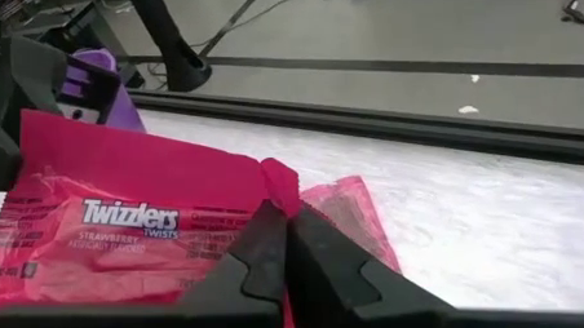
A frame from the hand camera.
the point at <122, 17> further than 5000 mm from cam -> no
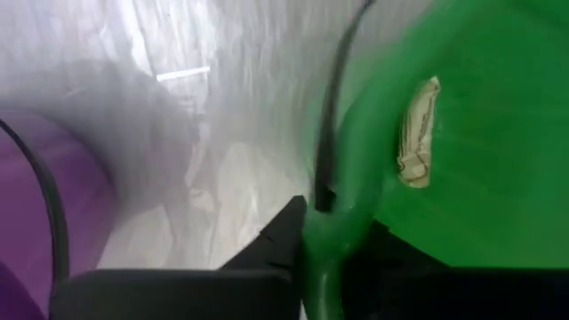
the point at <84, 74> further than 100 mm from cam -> yes
